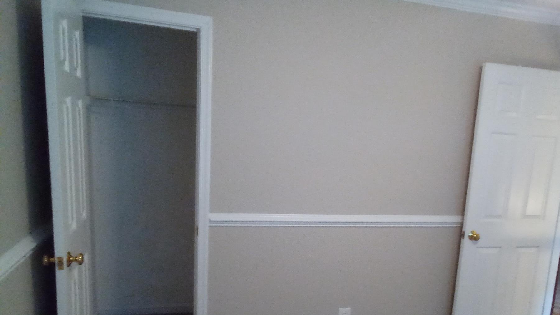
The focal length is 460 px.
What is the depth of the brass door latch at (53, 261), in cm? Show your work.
Edges: (42, 261), (64, 264)
Real size ≈ 9.7 cm
Size in the image = √((64 - 42)² + (264 - 261)²) = 22 px
Distance from the camera = focal length · real size / size in the image = 460 · 9.7 / 22 = 202.8 cm
